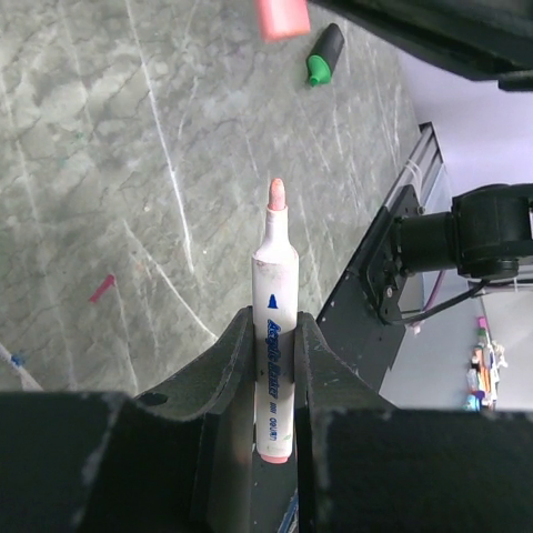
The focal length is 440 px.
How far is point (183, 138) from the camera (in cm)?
25.0
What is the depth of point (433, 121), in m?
0.683
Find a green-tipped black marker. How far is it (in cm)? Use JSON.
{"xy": [322, 60], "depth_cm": 37.0}
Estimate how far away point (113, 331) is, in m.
0.202
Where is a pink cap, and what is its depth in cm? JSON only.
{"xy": [282, 24], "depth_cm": 9.9}
